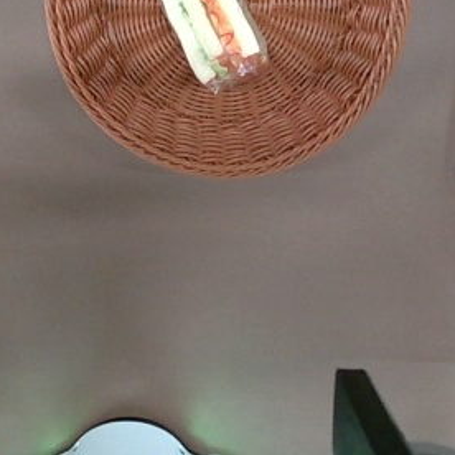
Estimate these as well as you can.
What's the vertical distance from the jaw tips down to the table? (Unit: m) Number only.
0.449
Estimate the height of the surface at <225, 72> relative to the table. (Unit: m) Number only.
0.127
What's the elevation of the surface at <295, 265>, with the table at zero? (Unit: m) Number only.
0.000
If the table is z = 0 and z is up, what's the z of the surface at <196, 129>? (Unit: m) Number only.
0.021
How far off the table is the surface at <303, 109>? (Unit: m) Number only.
0.025
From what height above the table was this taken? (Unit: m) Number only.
0.581
